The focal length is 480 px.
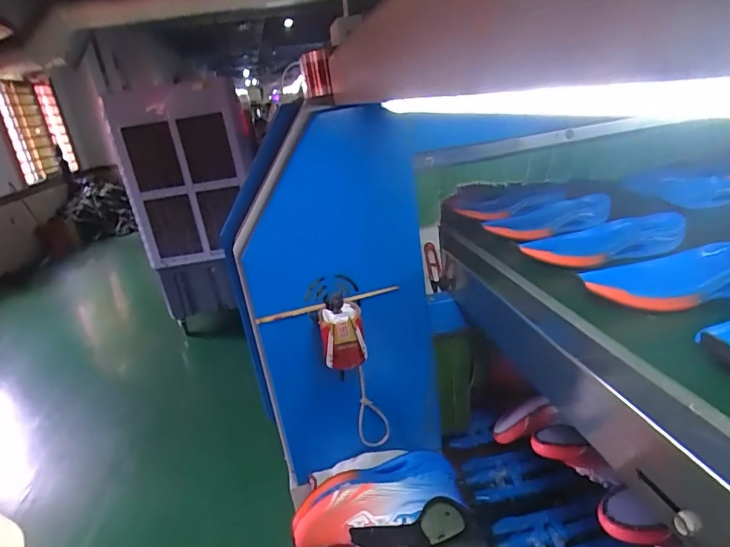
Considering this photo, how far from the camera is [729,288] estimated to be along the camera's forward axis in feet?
1.675

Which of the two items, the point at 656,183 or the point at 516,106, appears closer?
the point at 516,106

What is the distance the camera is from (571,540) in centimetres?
71.5

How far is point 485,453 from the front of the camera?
3.004 ft

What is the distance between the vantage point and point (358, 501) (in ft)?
2.300

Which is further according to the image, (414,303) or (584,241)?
(414,303)

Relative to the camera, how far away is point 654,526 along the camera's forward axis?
0.616 metres

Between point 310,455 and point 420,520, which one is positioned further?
point 310,455

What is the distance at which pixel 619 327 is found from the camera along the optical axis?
0.541 m

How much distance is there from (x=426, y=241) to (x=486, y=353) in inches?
10.27

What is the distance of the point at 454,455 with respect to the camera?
933 mm

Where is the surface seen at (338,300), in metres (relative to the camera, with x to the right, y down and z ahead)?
(-0.042, 0.043, 0.755)

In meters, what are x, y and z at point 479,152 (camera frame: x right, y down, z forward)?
(0.177, -0.188, 0.740)

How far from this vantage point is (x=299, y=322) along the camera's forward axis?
761 mm

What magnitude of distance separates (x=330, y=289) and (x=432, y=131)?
0.282 metres

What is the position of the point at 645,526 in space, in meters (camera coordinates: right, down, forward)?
(0.362, 0.326, 0.617)

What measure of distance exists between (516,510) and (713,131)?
0.718 metres

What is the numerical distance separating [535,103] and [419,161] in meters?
0.183

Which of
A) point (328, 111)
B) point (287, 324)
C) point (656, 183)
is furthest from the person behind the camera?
point (656, 183)

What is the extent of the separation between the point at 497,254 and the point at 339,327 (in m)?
0.277

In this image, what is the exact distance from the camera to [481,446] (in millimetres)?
951

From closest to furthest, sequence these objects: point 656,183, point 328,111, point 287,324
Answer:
1. point 328,111
2. point 287,324
3. point 656,183

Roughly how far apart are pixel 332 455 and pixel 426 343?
0.863 feet
